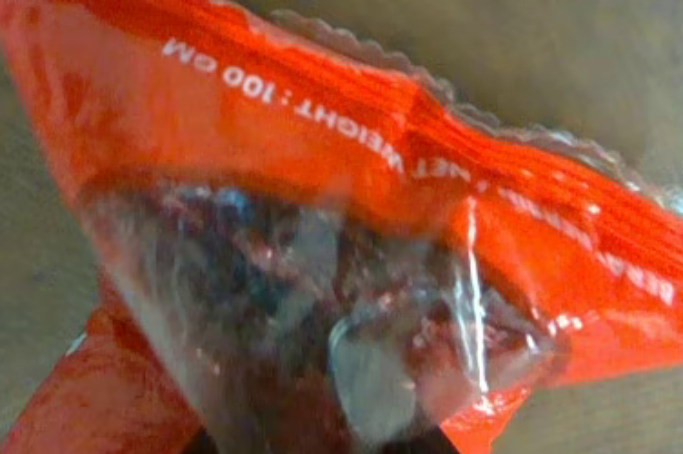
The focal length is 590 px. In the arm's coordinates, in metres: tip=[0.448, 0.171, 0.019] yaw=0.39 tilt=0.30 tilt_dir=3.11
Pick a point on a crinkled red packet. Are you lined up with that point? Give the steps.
Crinkled red packet: pixel (200, 113)
Spot straight below the gripper: (316, 425)
Error right in the image ≈ -0.025 m
Error up in the image ≈ 0.047 m
Image right, in the arm's axes = (cos(yaw), sin(yaw)) = (cos(0.39), sin(0.39)) = (0.925, 0.380)
Image up, in the arm's axes = (-sin(yaw), cos(yaw)) = (-0.380, 0.925)
Move = error right * image right + error up * image up = -0.025 * (0.925, 0.380) + 0.047 * (-0.380, 0.925) = (-0.041, 0.034) m
Goal = tip + move = (0.448, 0.171) + (-0.041, 0.034) = (0.407, 0.205) m
Length of the move = sqrt((-0.041)^2 + 0.034^2) = 0.053 m
Lined up (within 0.02 m)? 0.053 >= 0.02, so no
